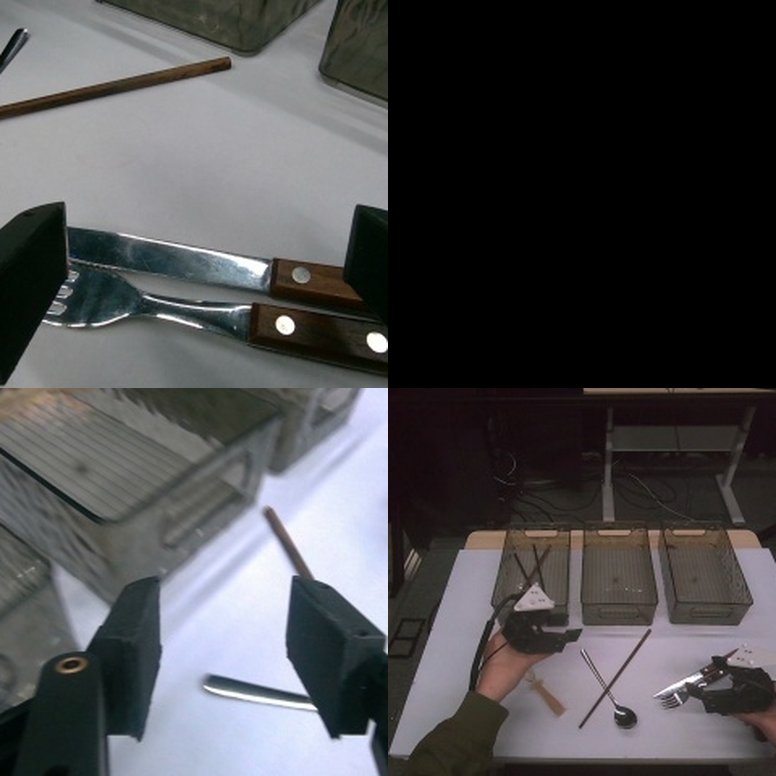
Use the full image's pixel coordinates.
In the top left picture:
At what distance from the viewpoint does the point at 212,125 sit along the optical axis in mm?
180

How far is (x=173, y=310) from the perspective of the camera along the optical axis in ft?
0.401

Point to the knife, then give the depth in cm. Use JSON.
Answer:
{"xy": [177, 260], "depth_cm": 13.3}

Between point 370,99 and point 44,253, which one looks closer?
point 44,253

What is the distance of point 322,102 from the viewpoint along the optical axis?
7.33 inches

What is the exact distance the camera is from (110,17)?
0.251 m

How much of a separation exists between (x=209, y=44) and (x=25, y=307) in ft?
0.653

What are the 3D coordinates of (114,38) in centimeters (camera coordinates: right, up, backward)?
(-5.4, 10.6, -23.4)

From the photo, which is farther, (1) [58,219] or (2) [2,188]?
(2) [2,188]

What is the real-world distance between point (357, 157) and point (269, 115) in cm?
4.7

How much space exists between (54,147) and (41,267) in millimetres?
118

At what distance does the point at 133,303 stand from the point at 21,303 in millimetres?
63

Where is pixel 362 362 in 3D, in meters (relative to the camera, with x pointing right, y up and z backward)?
(0.050, -0.050, -0.107)

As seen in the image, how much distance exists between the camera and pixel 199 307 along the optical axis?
12.3 centimetres

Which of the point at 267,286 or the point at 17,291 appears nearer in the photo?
the point at 17,291

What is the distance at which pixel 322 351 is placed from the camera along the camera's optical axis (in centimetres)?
10.9

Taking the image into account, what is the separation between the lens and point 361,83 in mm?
183

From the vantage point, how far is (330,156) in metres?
0.164
